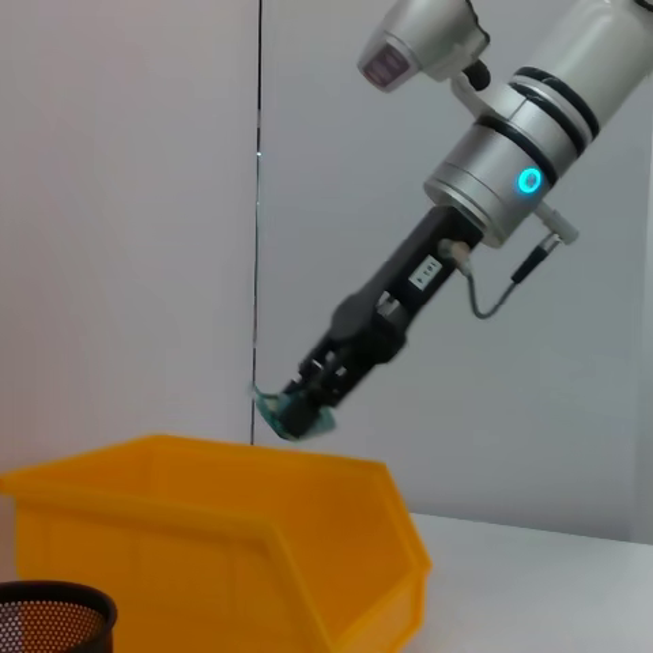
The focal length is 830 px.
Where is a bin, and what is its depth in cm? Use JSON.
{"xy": [225, 546], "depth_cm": 42.0}
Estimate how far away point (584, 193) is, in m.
0.811
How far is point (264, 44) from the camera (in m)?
0.894
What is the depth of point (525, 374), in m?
0.836
